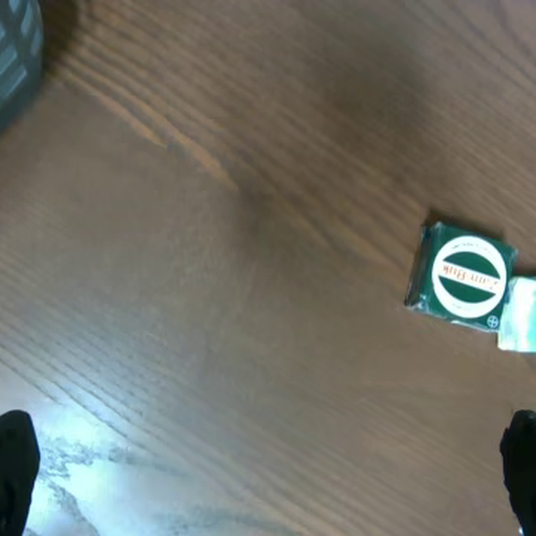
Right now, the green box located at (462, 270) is 0.27 meters from the gripper tips.
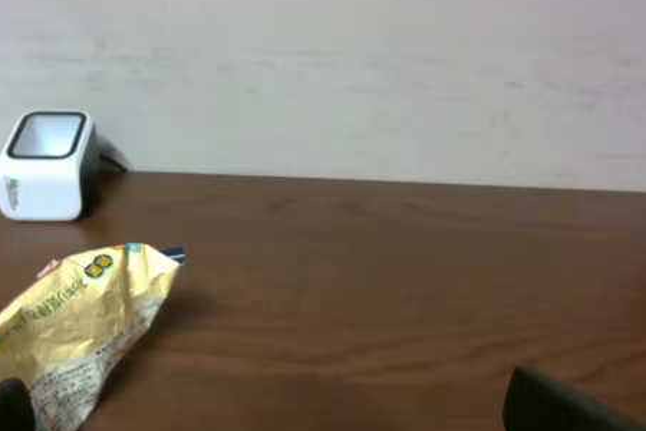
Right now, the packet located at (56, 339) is 0.20 meters from the gripper tips.
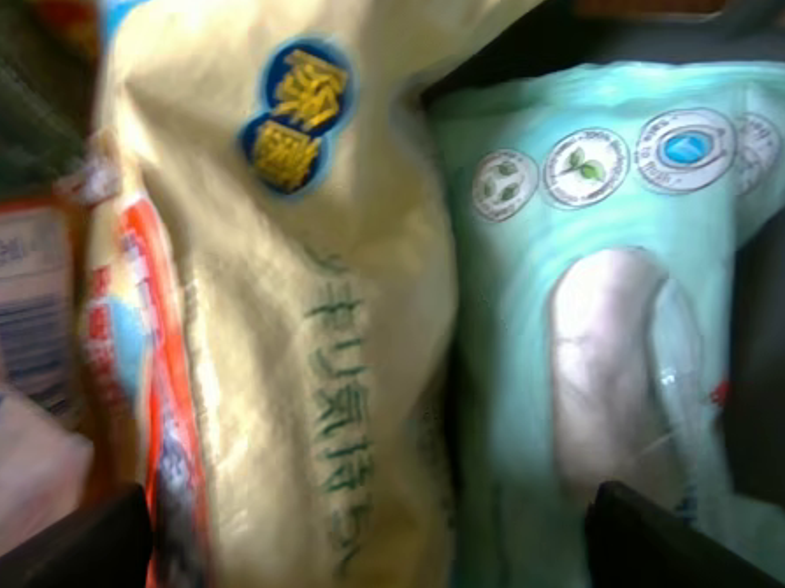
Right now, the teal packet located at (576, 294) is 0.05 meters from the gripper tips.
